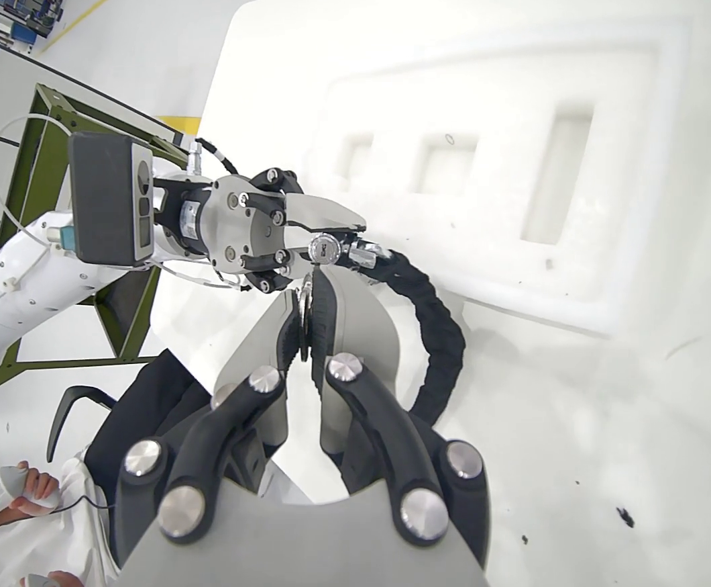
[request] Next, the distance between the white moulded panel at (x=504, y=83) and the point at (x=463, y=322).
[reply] 19.4 cm.
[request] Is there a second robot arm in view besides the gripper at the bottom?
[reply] Yes, on the left.
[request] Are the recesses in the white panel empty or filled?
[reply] The recesses in the white panel look empty.
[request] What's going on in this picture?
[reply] Two robot grippers meet over a white table, holding a dark-sleeved cable with a metal connector end, next to a white panel with recesses, while a person sits at the lower left.
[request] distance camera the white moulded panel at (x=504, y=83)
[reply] 25.1 cm.
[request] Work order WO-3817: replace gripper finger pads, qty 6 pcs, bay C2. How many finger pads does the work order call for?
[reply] 6 pcs
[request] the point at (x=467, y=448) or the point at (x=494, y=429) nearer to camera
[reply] The point at (x=467, y=448).
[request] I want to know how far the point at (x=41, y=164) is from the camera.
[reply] 53.8 cm.
